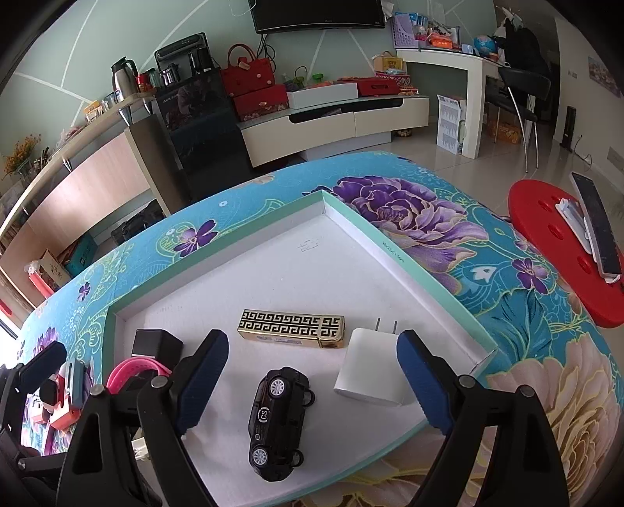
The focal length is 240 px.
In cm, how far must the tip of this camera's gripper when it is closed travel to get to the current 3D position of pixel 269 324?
5.4

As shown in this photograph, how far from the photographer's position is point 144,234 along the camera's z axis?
32.8cm

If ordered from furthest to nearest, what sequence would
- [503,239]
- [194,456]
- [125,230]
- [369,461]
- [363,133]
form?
[363,133], [125,230], [503,239], [194,456], [369,461]

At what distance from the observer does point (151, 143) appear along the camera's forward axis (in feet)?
2.652

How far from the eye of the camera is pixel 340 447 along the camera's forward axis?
120mm

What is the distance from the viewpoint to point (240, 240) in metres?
0.246

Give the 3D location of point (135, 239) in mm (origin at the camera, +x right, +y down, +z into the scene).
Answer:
(-301, -49, 327)

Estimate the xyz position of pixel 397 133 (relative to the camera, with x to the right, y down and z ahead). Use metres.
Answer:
(0.645, -0.999, 1.486)

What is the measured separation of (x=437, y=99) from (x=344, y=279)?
7.511ft

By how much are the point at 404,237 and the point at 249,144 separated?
3.716ft

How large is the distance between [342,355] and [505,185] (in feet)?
5.022

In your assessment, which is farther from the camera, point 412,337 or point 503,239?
point 503,239

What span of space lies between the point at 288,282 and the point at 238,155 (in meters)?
1.105

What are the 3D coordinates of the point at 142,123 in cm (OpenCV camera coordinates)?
(-74.5, -64.2, 71.0)

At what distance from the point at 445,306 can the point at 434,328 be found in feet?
0.067

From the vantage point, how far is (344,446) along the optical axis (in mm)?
120

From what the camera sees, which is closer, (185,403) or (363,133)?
(185,403)

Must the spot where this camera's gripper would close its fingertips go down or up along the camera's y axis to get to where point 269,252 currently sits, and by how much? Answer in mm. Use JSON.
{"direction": "up", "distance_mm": 54}

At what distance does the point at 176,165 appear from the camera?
3.960ft

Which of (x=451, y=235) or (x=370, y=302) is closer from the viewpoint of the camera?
(x=370, y=302)

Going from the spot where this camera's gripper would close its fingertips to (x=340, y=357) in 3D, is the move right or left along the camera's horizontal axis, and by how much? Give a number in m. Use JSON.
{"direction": "right", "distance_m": 0.020}

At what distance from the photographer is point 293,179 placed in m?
0.336

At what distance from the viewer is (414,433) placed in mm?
99

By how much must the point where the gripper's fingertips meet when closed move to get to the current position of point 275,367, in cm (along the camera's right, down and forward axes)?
(-2.7, 3.7, 3.6)

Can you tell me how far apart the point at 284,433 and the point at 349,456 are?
4.6 centimetres

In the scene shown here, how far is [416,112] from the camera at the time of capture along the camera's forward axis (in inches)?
50.85

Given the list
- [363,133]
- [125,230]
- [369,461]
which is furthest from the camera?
[363,133]
